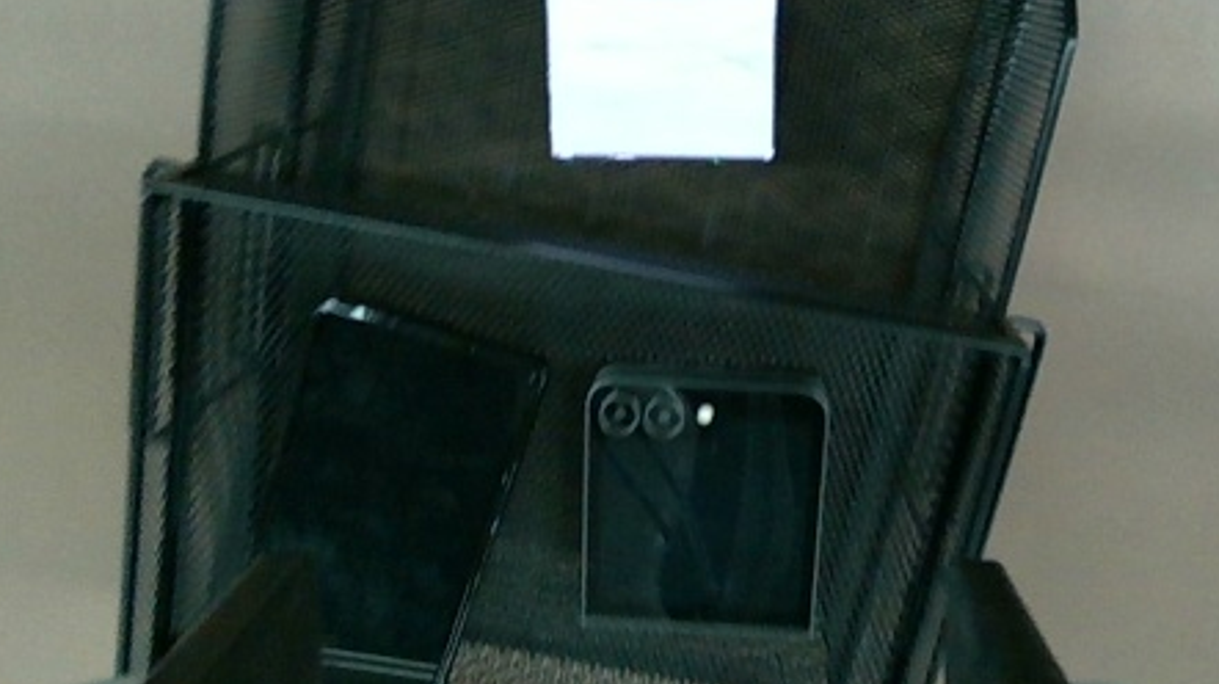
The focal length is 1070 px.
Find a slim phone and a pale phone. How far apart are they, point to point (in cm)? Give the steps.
Slim phone: pixel (398, 536), depth ≈ 32.4 cm
Pale phone: pixel (660, 26), depth ≈ 33.7 cm
Difference across the image ≈ 17.6 cm
Depth difference = 33.7 - 32.4 = 1.3 cm
Straight-line distance = √(difference across the image² + depth difference²) = √(17.6² + 1.3²) = 17.6 cm
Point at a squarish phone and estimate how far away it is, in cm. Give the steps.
Position in the image: (704, 500)
Opposite edges: (584, 495), (821, 513)
Size in pixels = √((821 - 584)² + (513 - 495)²) = 238 px
Actual size ≈ 7.0 cm
Distance = focal length × actual size / size in pixels = 1070 × 7.0 / 238 = 31.5 cm
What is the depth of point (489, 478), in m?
0.321
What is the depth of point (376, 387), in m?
0.317
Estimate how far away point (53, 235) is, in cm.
44.7
